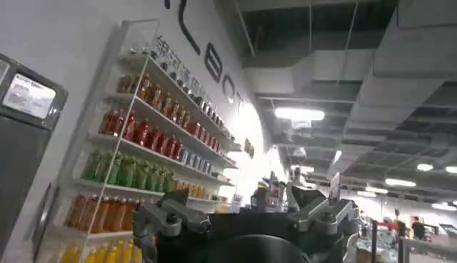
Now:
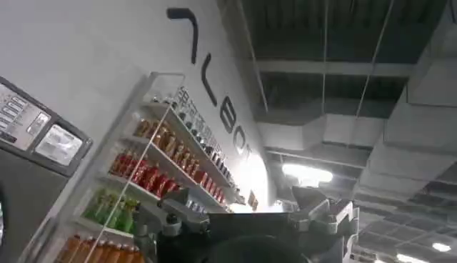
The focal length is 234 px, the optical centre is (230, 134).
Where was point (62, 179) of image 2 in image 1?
[41, 132]
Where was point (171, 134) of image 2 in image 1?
[156, 87]
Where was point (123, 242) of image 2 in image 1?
[128, 196]
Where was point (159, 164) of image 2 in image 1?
[149, 119]
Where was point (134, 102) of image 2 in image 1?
[111, 57]
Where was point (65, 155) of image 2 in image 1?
[39, 107]
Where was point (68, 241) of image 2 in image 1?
[74, 201]
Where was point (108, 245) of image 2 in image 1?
[113, 200]
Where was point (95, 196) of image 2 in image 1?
[90, 157]
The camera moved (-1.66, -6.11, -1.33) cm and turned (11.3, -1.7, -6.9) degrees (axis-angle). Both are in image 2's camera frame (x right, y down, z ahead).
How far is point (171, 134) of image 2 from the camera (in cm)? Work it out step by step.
In image 1: (156, 87)
Lens distortion: small
With the camera's turn undone = (156, 87) rotated by (-11.3, 1.7, 6.9) degrees = (168, 126)
Disparity in y = 126 - 134 = -8 px, too small to triangulate
Depth by eye: about 168.3 cm
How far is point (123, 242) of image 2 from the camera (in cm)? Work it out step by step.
In image 1: (128, 196)
Lens distortion: small
With the camera's turn undone = (128, 196) rotated by (-11.3, 1.7, 6.9) degrees = (119, 234)
Disparity in y = 234 - 242 = -8 px, too small to triangulate
Depth by eye: about 145.8 cm
